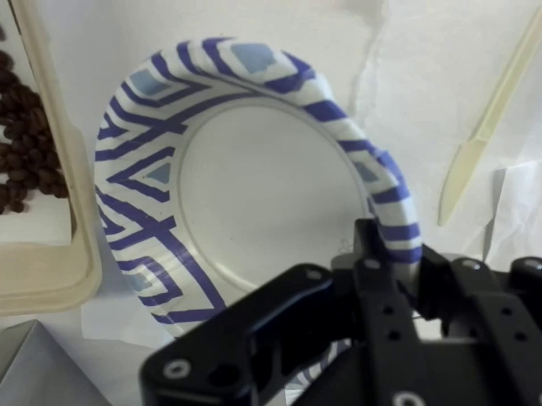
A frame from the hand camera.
Tell me if the point at (0, 98) is beyond 13 inches from the camera.
no

What's the camera depth reading for the point at (202, 189) in inches?
8.3

What's the 3D distance the bowl at pixel (271, 192) to the point at (0, 98) in inches?
5.8

Estimate depth: the bowl at pixel (271, 192). Answer in inches.
7.9

